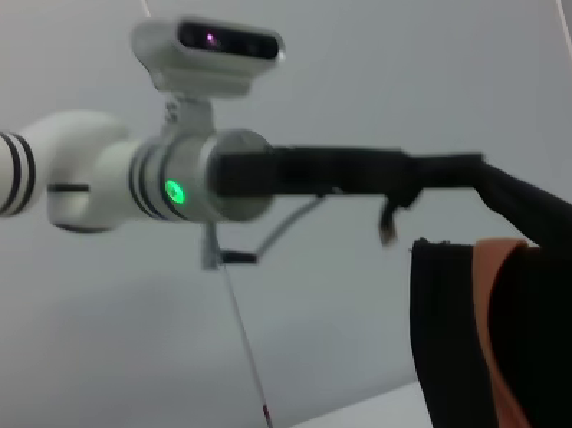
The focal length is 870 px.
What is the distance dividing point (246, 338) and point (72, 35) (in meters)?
0.323

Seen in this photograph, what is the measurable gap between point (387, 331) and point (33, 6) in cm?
44.9

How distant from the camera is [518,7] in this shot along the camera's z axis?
87.1cm

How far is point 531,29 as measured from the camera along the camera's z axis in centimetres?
87.5

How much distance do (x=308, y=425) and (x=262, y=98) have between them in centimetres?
31.3

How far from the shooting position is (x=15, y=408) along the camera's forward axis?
799 mm

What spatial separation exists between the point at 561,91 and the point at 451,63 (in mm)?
121

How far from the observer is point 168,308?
0.818 m

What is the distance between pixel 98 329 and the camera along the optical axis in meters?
0.808

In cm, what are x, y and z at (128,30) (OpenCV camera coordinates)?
(-14.4, -16.8, 80.3)

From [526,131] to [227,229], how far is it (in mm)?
320

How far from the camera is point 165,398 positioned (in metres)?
0.822

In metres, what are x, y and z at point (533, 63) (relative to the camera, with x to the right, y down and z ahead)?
(0.252, -0.153, 0.877)

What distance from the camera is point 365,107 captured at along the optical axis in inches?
33.34

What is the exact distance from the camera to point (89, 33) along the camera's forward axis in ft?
2.615

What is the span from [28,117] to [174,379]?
0.275 meters

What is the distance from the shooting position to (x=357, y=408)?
832mm

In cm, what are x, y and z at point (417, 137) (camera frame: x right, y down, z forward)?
(13.1, -7.6, 85.8)
